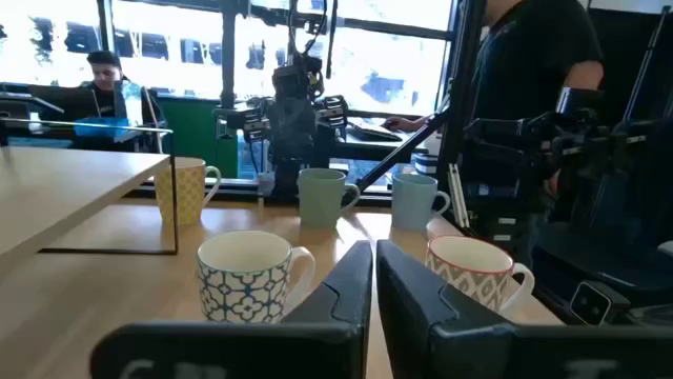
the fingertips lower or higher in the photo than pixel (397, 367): higher
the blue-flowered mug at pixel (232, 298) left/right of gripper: left
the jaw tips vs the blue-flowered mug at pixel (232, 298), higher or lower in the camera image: higher
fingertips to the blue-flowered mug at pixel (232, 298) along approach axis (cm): 13
